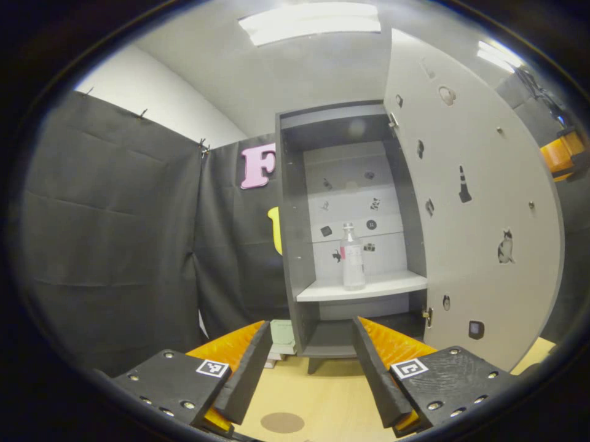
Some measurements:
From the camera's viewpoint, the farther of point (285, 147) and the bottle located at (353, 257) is point (285, 147).
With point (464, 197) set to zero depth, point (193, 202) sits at 102.0 cm.
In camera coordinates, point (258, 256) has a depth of 104.5 cm.
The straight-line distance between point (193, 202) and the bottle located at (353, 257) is 116.8 cm.
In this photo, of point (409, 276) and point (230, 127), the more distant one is point (230, 127).
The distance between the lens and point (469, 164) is 18.2 cm.
